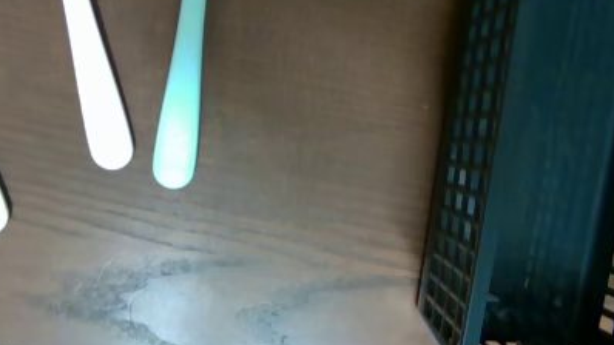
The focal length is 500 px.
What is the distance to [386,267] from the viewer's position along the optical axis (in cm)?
29.1

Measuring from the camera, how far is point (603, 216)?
302mm

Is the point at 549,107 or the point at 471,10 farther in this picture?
the point at 549,107

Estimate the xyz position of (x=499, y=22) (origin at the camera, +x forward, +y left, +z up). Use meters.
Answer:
(0.231, -0.086, 0.067)

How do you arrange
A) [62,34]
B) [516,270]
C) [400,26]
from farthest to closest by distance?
[516,270] → [400,26] → [62,34]

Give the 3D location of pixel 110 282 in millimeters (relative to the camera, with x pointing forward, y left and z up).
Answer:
(268, 109, -61)

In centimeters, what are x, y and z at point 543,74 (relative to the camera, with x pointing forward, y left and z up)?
(29.3, -13.4, 5.5)

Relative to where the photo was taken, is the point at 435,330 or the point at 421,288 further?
the point at 421,288

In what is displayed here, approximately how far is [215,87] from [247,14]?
0.138 feet

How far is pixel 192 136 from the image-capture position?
0.265 meters

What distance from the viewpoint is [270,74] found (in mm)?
272

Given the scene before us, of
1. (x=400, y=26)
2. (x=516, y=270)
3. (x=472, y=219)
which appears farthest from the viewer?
(x=516, y=270)

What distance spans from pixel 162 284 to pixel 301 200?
0.296 feet

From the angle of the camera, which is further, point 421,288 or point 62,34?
point 421,288

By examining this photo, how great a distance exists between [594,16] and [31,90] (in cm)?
31.2

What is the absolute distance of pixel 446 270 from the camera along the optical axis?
25.5cm

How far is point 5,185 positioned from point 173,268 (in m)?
0.099

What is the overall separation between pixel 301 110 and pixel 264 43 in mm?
40

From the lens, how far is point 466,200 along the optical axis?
9.54 inches

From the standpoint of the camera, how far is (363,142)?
0.283m

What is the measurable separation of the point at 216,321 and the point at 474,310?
0.141 metres

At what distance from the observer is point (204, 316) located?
0.278 m

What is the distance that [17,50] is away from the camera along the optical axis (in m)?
0.250
